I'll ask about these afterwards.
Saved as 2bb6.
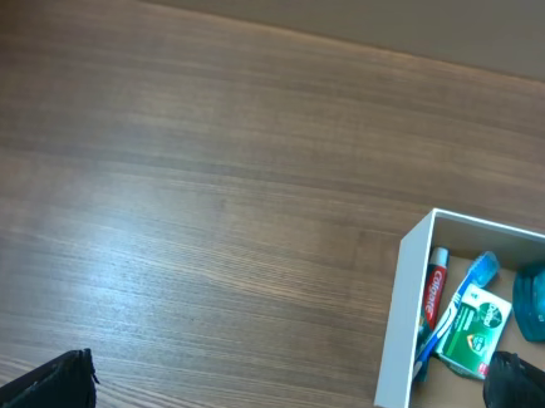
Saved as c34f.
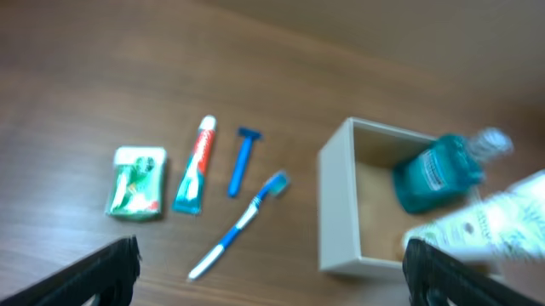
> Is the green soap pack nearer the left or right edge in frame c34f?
left
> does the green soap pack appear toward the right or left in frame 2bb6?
right
